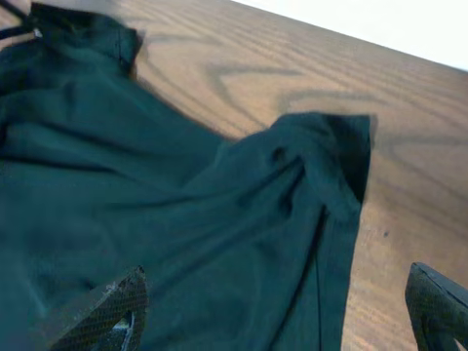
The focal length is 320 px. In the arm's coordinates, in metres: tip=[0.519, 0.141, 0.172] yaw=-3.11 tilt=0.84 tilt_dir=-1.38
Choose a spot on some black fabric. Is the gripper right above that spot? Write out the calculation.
Black fabric: at (111, 189)
Where the gripper would land: (311, 301)
Offset right in the image ≈ -0.199 m
Offset up in the image ≈ 0.104 m
Image right, in the arm's axes = (cos(yaw), sin(yaw)) = (cos(-3.11), sin(-3.11)) = (-1.000, -0.032)
Image up, in the arm's axes = (-sin(yaw), cos(yaw)) = (0.032, -1.000)
Move = offset right · image right + offset up · image up = -0.199 · (-1.000, -0.032) + 0.104 · (0.032, -1.000) = (0.202, -0.098) m
Goal = tip + move = (0.519, 0.141) + (0.202, -0.098) = (0.721, 0.043) m
Length of the move = √(0.202² + (-0.098)²) = 0.225 m
Lined up (within 0.02 m)? 0.225 ≥ 0.02, so no
